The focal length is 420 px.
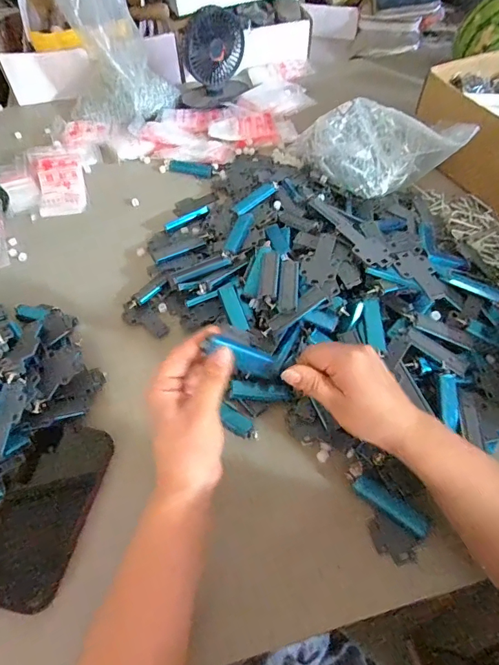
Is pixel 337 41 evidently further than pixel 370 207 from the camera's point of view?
Yes

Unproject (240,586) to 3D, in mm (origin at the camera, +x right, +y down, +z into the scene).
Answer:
(-8, 223, 366)

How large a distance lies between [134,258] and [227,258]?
154mm

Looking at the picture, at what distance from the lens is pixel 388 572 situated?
37.8 centimetres

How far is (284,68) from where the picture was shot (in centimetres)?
90.5

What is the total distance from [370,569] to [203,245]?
429 millimetres

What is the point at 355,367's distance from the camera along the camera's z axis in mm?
359

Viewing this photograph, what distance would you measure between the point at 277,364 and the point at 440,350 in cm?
17.9

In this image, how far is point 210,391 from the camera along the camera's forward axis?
334mm

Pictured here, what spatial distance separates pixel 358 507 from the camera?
0.406 metres

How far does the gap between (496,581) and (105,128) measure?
873 mm

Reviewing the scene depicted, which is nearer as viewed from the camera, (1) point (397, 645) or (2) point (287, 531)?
(2) point (287, 531)

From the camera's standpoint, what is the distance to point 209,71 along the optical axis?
79.7cm

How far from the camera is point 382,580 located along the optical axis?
37.6cm

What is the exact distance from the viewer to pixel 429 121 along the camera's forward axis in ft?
2.234

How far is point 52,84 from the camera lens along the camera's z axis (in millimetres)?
846

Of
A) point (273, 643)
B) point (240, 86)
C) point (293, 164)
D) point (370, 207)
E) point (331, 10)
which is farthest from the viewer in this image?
point (331, 10)

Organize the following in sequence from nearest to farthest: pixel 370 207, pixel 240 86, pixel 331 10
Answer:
1. pixel 370 207
2. pixel 240 86
3. pixel 331 10

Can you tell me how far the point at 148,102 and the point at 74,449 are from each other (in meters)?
0.663

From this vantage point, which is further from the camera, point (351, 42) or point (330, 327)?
point (351, 42)

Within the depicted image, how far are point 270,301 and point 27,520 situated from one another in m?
0.321

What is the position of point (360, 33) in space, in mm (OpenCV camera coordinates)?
(280, -755, 1055)

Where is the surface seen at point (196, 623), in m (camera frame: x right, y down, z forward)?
(-0.044, 0.238, 0.342)
